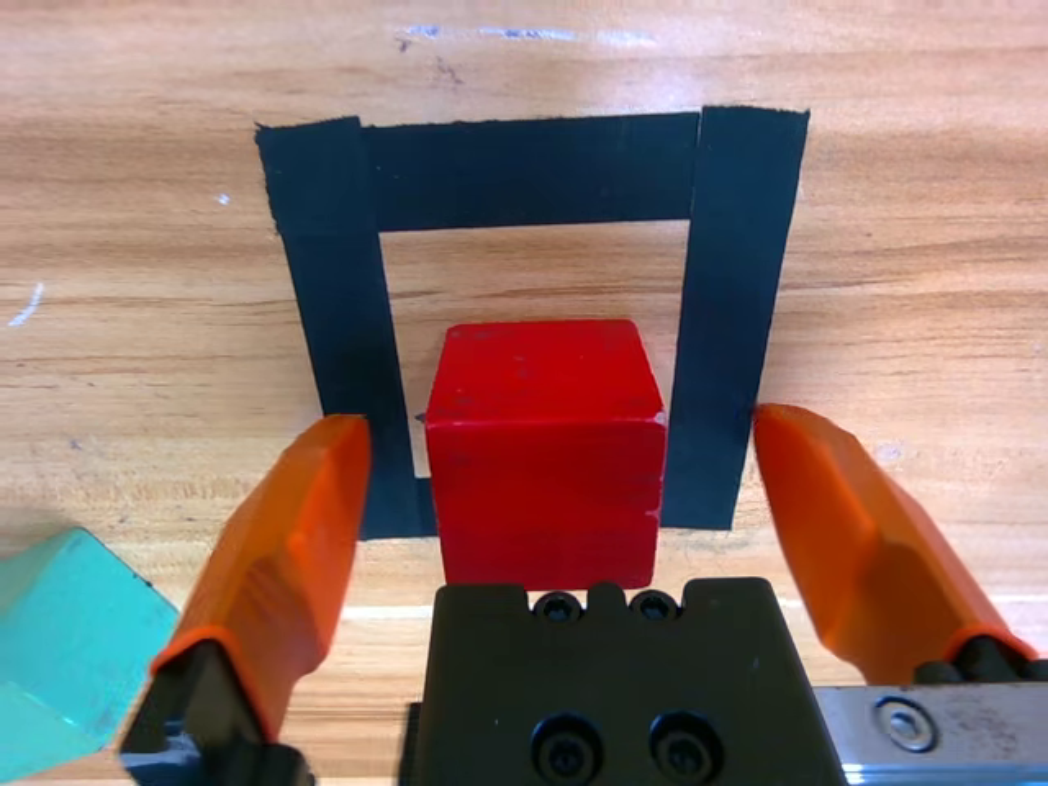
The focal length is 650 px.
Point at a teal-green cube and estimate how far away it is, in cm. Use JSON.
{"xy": [66, 662], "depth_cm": 15.4}
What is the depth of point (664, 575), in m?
0.179
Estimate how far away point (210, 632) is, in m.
0.079
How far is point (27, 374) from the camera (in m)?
0.147
